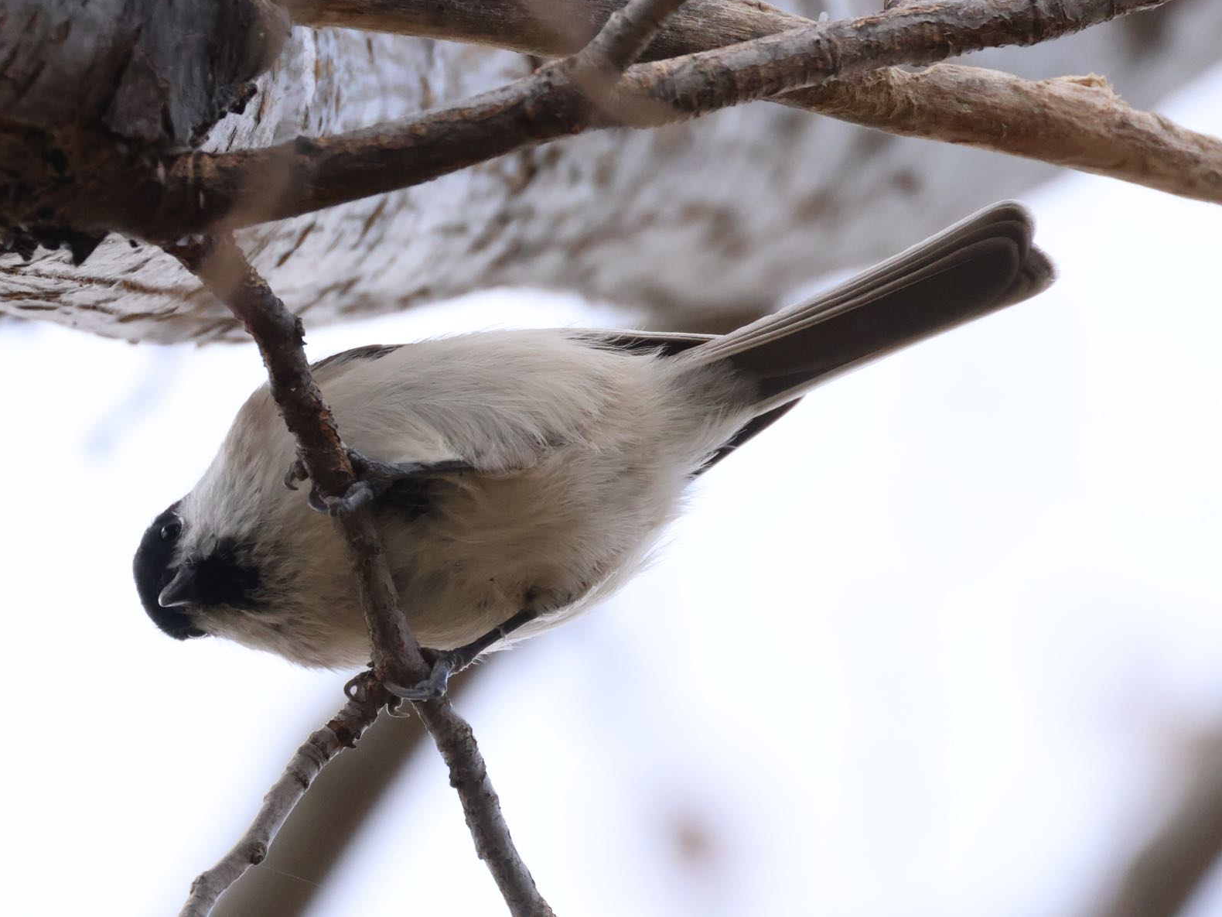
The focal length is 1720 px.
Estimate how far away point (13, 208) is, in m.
0.144
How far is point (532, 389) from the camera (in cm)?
20.8
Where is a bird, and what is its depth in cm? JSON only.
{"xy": [527, 461], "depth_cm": 20.2}
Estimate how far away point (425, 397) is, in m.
0.206
